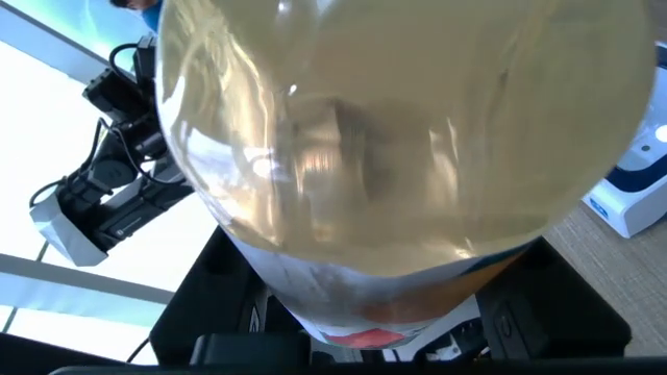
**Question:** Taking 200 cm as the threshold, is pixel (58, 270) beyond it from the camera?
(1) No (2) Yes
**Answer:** 1

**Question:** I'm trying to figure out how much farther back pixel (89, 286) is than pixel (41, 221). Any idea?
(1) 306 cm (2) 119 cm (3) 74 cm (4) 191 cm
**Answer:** 3

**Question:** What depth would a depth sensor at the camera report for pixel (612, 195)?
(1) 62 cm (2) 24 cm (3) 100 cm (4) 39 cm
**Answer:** 2

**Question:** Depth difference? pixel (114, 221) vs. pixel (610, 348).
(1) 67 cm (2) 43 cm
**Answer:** 2

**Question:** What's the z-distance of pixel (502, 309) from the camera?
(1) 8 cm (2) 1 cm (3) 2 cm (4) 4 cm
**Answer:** 1

